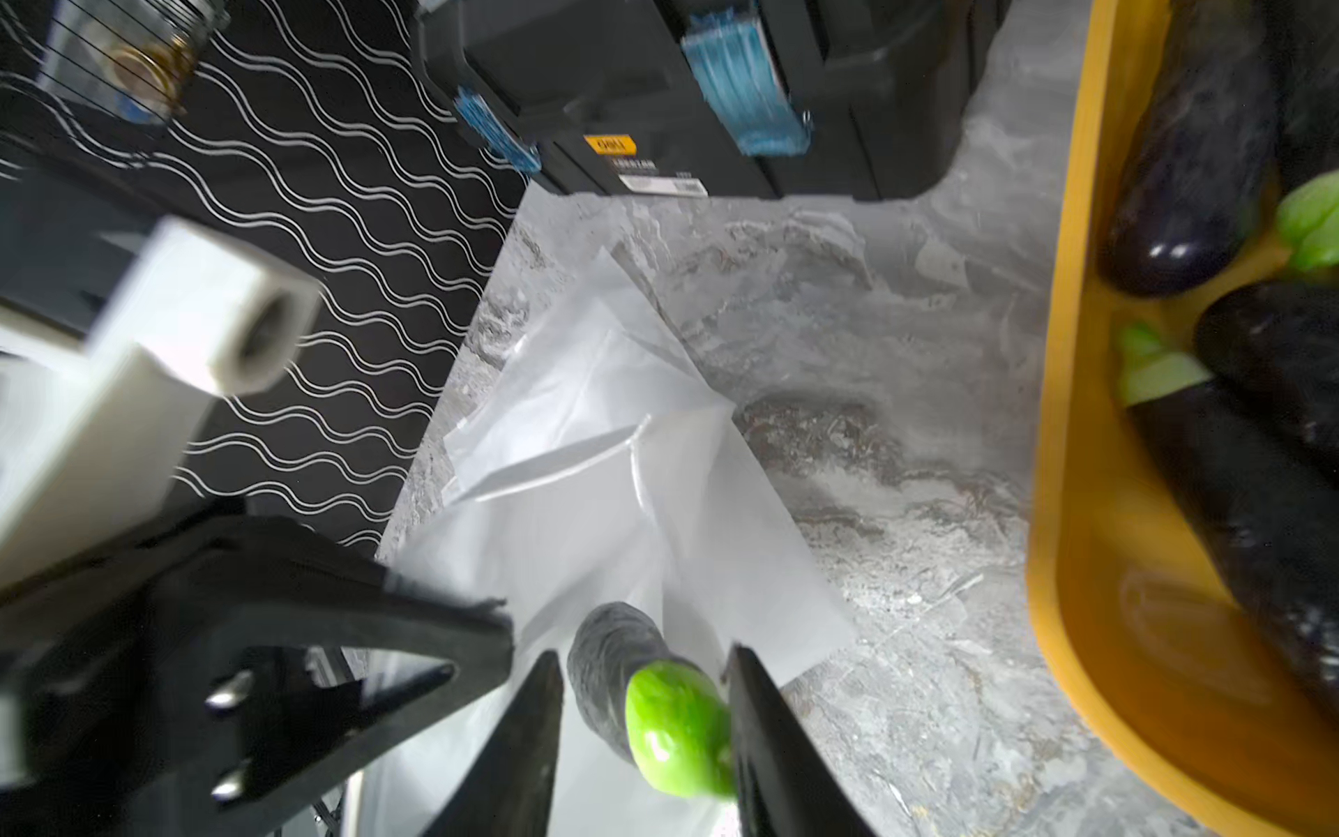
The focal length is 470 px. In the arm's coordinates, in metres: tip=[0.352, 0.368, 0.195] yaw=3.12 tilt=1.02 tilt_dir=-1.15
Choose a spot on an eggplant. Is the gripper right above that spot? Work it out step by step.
Eggplant: at (678, 723)
Going straight down, the gripper lands at: (862, 653)
Gap right in the picture: about 0.009 m (as if seen from straight overhead; perspective puts the point's pixel left of the landing spot)
Gap up in the picture: about -0.006 m
Picture right, in the arm's axes = (cos(yaw), sin(yaw)) = (cos(3.12), sin(3.12)) = (-1.000, 0.022)
Picture up, in the arm's axes = (-sin(yaw), cos(yaw)) = (-0.022, -1.000)
Move = gap right * picture right + gap up * picture up = 0.009 * (-1.000, 0.022) + (-0.006) * (-0.022, -1.000) = (-0.009, 0.006) m
Goal = tip + move = (0.352, 0.368) + (-0.009, 0.006) = (0.343, 0.374) m
Length of the move = sqrt((-0.009)^2 + 0.006^2) = 0.011 m
Lined up (within 0.02 m)? 0.011 < 0.02, so yes
